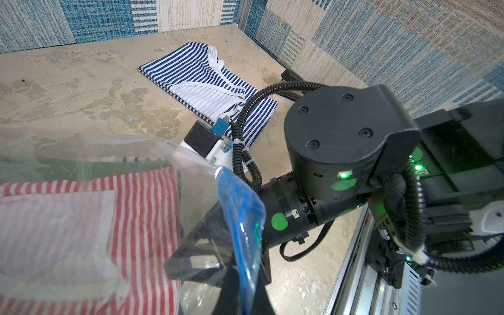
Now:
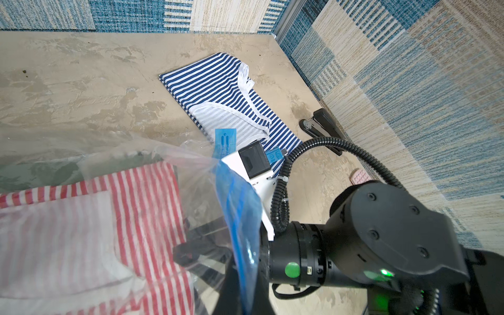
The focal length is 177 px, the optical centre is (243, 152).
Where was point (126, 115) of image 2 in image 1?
[116, 101]
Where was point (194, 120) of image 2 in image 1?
[176, 97]
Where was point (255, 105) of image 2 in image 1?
[228, 79]
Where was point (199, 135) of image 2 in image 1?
[183, 108]
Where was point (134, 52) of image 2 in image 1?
[113, 54]
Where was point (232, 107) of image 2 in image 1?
[208, 83]
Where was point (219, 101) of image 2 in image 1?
[195, 80]
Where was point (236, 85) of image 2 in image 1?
[208, 65]
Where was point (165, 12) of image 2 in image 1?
[134, 18]
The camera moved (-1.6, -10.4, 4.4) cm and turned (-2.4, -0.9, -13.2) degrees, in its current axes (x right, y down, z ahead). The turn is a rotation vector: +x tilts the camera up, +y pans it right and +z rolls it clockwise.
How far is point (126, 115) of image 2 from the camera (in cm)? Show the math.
Same point in image 1: (116, 101)
Lens distortion: small
Corrected for the turn = (116, 101) rotated by (2.4, 0.9, 13.2) degrees = (134, 66)
Shift in y = 66 - 115 = -49 px
Pixels from centre = 66 - 152 = -86 px
Depth = (focal length * move down - pixels from centre * move ahead) / shift = (177 * (-10.4) - (-86) * 4.4) / (-49) = (-1840.8 - (-378.4)) / (-49) = -1462.4 / (-49) = 29.8 cm
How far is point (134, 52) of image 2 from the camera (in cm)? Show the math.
Same point in image 1: (113, 54)
Lens distortion: small, but non-square pixels can throw off triangulation
Depth: about 36.1 cm
